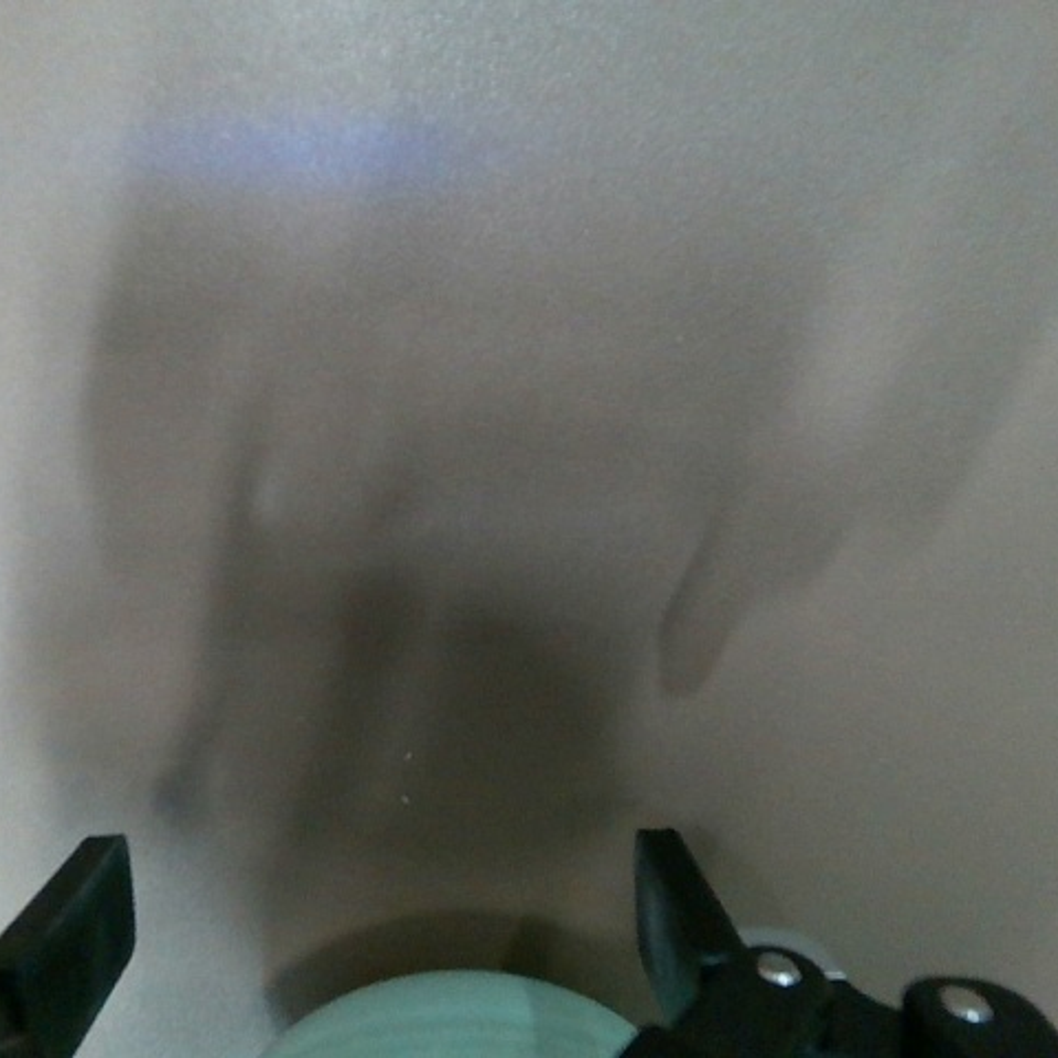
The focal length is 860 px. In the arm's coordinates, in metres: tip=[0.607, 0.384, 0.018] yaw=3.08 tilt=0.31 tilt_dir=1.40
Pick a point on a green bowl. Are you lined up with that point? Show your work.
Green bowl: at (455, 1012)
Where the gripper would land: (396, 768)
Error right in the image ~ 0.013 m
Error up in the image ~ -0.048 m
Image right, in the arm's axes = (cos(yaw), sin(yaw)) = (cos(3.08), sin(3.08)) = (-0.998, 0.062)
Image up, in the arm's axes = (-sin(yaw), cos(yaw)) = (-0.062, -0.998)
Move = error right * image right + error up * image up = 0.013 * (-0.998, 0.062) + (-0.048) * (-0.062, -0.998) = (-0.010, 0.049) m
New position = tip + move = (0.607, 0.384) + (-0.010, 0.049) = (0.597, 0.433) m
Length of the move = sqrt((-0.010)**2 + 0.049**2) = 0.050 m
Lined up (within 0.02 m)? 0.050 >= 0.02, so no
